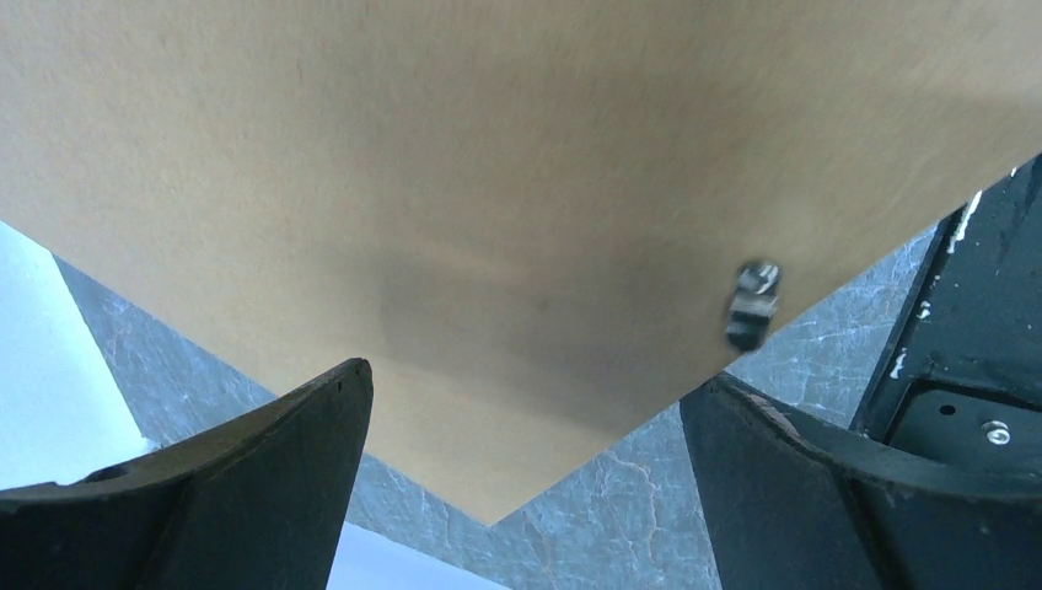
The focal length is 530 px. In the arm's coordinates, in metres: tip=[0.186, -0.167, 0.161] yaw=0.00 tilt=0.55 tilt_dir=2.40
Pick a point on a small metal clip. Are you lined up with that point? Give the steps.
Small metal clip: pixel (753, 301)
Spot straight below the gripper: (522, 363)
Error right in the image ~ 0.055 m
Error up in the image ~ 0.036 m
Image right, in the arm's axes = (cos(yaw), sin(yaw)) = (cos(0.00), sin(0.00)) = (1.000, 0.000)
Image up, in the arm's axes = (-sin(yaw), cos(yaw)) = (0.000, 1.000)
Move = error right * image right + error up * image up = 0.055 * (1.000, 0.000) + 0.036 * (0.000, 1.000) = (0.055, 0.036) m
New position = tip + move = (0.186, -0.167) + (0.055, 0.036) = (0.241, -0.131) m
Length of the move = sqrt(0.055**2 + 0.036**2) = 0.066 m
Lined up (within 0.02 m)? 0.066 >= 0.02, so no
